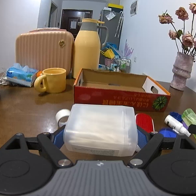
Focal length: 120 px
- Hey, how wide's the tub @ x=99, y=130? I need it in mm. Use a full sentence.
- The true width of the tub @ x=99, y=130 is 75 millimetres.
